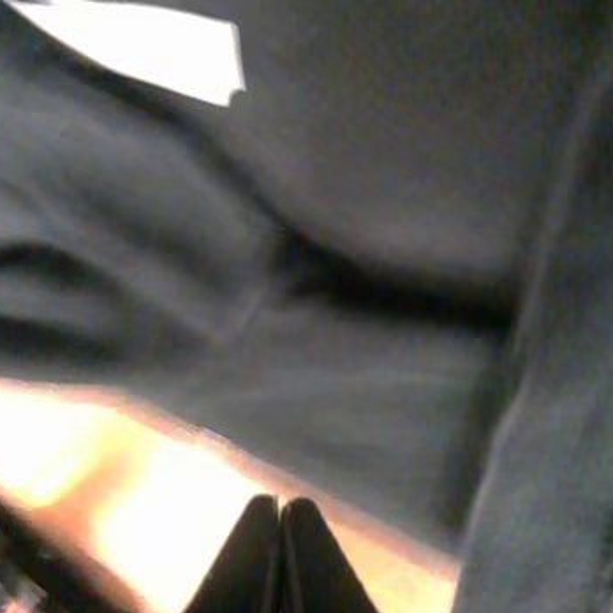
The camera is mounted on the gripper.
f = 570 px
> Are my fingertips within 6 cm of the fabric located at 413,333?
yes
